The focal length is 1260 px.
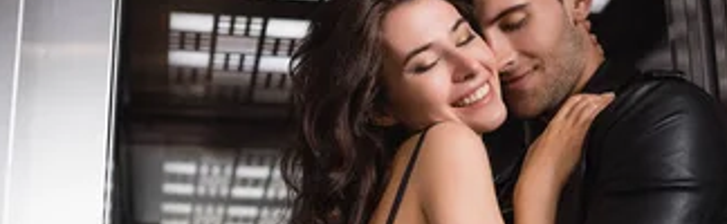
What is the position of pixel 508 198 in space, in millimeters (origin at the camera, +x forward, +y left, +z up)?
(1605, -184, -110)

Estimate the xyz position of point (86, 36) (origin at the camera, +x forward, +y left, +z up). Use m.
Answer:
(1.45, 0.32, 0.09)

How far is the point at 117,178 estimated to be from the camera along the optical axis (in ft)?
5.98

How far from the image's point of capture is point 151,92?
3.36m

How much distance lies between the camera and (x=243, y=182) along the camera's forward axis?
451 cm

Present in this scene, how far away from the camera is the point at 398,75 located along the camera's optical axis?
1550 mm

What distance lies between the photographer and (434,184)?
140 cm

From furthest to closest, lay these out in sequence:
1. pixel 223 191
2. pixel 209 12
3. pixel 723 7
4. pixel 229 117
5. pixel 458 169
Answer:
pixel 223 191
pixel 229 117
pixel 209 12
pixel 723 7
pixel 458 169

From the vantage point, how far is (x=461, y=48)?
5.09 ft

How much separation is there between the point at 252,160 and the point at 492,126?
8.95 feet

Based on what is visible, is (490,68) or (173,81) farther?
(173,81)

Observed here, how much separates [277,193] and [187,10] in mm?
1966

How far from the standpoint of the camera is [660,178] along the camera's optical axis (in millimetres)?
1330

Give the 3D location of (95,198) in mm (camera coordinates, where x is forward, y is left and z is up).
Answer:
(1387, 298, -96)

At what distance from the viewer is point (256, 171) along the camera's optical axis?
4.39 meters

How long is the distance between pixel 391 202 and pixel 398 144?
216 mm

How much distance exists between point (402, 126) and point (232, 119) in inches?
84.5

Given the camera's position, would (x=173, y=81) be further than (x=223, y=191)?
No

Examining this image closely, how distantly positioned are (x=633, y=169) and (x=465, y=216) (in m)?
0.18

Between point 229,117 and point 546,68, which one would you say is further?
point 229,117

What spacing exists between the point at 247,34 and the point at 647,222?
6.07 feet

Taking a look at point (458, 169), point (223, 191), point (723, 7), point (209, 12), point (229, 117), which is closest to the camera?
point (458, 169)

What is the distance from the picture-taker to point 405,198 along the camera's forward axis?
1.45 meters
